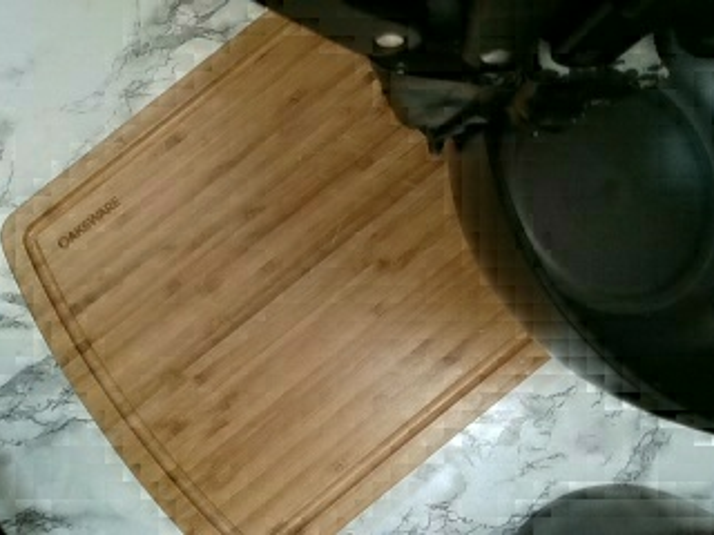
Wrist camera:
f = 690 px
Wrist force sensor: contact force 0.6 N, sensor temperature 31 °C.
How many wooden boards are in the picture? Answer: There is one wooden board.
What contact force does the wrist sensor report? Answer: 0.6 N
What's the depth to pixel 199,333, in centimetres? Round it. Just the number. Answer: 44
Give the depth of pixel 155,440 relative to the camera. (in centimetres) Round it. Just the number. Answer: 44
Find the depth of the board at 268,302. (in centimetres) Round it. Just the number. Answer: 44
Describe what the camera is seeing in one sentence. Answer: A wooden cutting board with a groove around its edge lies on a white and grey marbled surface, with a dark round pan or bowl on the right and part of a black gripper at the top.
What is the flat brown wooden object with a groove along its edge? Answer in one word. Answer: Board
